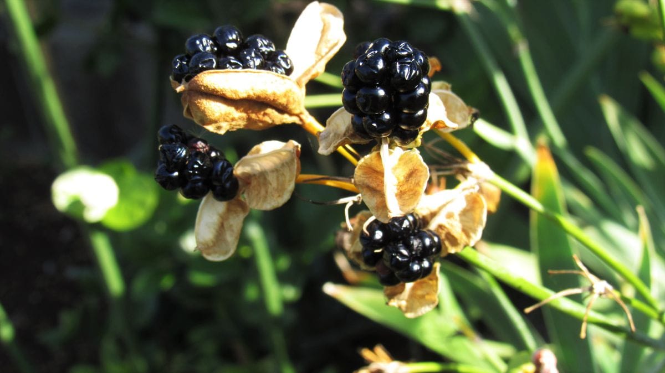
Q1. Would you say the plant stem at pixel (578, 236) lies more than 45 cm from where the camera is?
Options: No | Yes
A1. No

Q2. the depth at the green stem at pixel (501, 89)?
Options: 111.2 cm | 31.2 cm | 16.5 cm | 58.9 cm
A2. 31.2 cm

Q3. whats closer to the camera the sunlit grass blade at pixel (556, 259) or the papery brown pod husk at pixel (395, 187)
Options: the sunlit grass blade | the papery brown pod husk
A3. the papery brown pod husk

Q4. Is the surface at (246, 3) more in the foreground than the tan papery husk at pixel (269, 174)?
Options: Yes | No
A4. No

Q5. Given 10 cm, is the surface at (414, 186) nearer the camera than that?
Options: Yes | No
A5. No

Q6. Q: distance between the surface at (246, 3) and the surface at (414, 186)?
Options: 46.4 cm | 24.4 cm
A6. 24.4 cm

